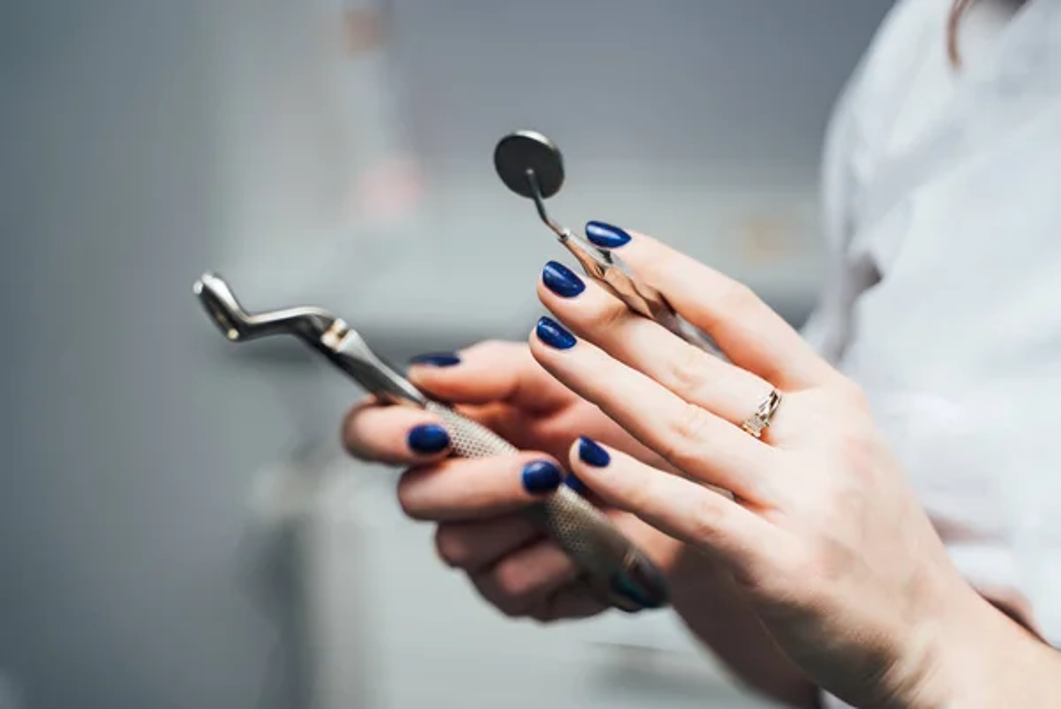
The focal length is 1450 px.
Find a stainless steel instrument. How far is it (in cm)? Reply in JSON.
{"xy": [464, 434], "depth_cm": 43.1}
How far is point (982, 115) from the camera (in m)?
0.423
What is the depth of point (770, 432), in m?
0.354
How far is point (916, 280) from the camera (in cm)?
42.0
